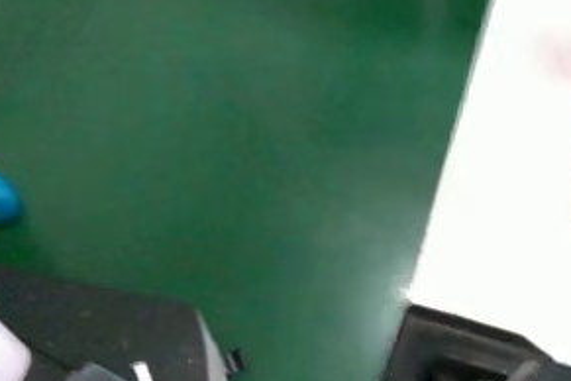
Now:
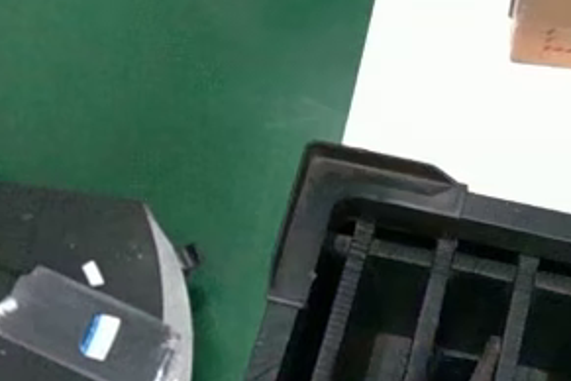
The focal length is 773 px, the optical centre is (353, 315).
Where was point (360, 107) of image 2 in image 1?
[431, 249]
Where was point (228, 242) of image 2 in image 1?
[270, 349]
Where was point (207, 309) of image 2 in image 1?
out of view
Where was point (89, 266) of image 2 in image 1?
[139, 366]
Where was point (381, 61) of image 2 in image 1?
[454, 211]
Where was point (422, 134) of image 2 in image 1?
[490, 283]
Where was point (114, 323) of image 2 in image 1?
out of view
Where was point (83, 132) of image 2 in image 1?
[140, 233]
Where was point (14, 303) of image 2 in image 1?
out of view
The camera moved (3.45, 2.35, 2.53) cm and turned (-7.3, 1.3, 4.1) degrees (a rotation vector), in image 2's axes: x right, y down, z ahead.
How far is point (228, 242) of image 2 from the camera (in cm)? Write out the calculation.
Match in image 1: (270, 349)
Lens distortion: small
Corrected for the turn = (270, 349) rotated by (7.3, -1.3, -4.1) degrees = (251, 257)
Shift in x = 251 − 228 = 23 px
Pixels from centre = 251 − 353 = -102 px
Depth = (focal length × move right − pixels from centre × move ahead) / shift = (773 × 3.45 − (-102) × 2.53) / 23 = (2666.85 − (-258.06)) / 23 = 2924.91 / 23 = 127.2 cm
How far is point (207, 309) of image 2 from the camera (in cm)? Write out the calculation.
Match in image 1: out of view, so can't triangulate
Depth by eye ≈ 123.6 cm
